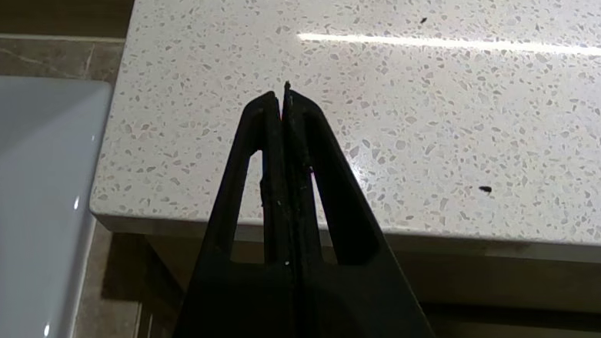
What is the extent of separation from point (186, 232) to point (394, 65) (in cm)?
16.5

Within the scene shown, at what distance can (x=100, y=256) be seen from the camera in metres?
0.494

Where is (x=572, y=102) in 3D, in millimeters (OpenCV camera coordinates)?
(163, -41, 318)

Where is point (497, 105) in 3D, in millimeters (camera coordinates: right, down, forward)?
(117, -39, 313)

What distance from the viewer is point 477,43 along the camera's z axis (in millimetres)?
330

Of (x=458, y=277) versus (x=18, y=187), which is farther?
(x=18, y=187)

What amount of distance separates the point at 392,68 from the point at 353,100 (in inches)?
1.37

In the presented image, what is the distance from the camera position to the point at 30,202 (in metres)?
0.493

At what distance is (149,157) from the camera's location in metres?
0.283

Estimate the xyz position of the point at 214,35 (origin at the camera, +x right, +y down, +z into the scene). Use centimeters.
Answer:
(-5.7, -8.7, 31.5)

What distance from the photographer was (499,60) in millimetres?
326

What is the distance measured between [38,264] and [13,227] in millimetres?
52

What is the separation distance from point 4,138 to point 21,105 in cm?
4.6

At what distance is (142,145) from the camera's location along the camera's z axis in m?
0.286

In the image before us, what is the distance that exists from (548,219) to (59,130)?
0.477 meters

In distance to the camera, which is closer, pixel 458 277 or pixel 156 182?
pixel 156 182

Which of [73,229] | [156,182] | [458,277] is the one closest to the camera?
[156,182]

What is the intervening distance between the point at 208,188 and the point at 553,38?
0.243 m

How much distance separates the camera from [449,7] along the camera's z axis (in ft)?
1.111

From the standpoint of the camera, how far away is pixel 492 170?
0.962 ft

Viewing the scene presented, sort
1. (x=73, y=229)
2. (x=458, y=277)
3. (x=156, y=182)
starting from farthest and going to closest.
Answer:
(x=73, y=229), (x=458, y=277), (x=156, y=182)

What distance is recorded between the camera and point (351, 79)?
1.024 ft

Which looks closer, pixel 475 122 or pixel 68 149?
pixel 475 122
